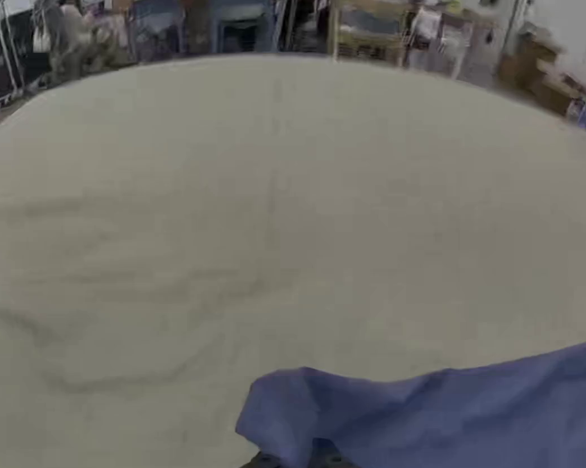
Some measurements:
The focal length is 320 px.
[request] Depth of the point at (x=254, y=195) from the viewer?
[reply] 324 mm
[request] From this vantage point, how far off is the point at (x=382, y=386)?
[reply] 177 mm
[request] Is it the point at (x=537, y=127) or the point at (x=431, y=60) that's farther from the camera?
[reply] The point at (x=431, y=60)
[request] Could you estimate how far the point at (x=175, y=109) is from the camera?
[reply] 536 mm
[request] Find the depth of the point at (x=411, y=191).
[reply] 344 mm
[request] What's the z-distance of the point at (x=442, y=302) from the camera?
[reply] 231 mm
